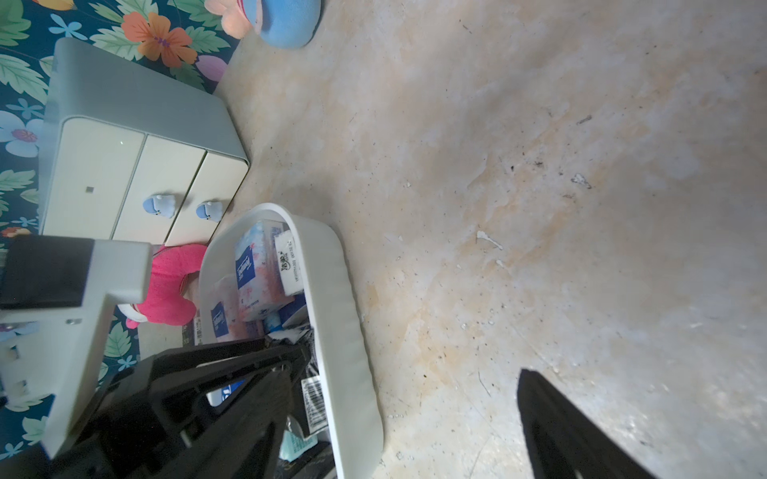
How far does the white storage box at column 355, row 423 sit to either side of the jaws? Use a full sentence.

In the left-right direction, the white storage box at column 355, row 423 is displaced from the claw by 29 mm left.

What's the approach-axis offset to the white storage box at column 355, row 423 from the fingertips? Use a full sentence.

For the fingertips to be even with the white storage box at column 355, row 423, the arm must advance 59 mm.

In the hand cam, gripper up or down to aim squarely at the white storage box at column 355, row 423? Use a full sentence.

To face the white storage box at column 355, row 423 head-on, the arm should shift in its camera frame down.

